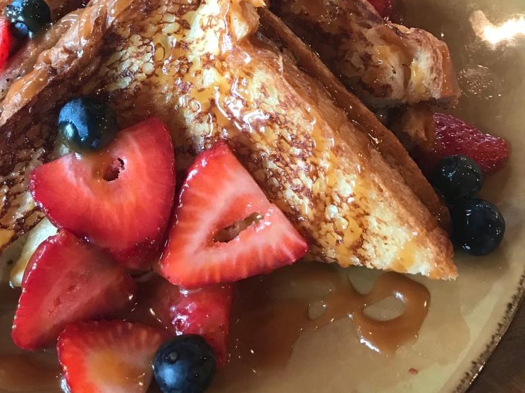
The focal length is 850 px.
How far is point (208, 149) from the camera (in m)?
0.226
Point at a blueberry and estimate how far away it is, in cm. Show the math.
Location: (184, 365)
Edges: (156, 380), (212, 349)
Apparent size = √((212 - 156)² + (380 - 349)²) = 64 px
Real size ≈ 1.5 cm
Depth = focal length × real size / apparent size = 850 × 1.5 / 64 = 19.9 cm
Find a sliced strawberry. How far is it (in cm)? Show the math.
Location: (114, 192)
Edges: (45, 212), (173, 175)
Apparent size = √((173 - 45)² + (212 - 175)²) = 133 px
Real size ≈ 3.4 cm
Depth = focal length × real size / apparent size = 850 × 3.4 / 133 = 21.7 cm
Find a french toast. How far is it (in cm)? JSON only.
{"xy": [199, 96], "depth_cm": 22.5}
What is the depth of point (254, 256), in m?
0.215
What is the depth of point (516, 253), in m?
0.210
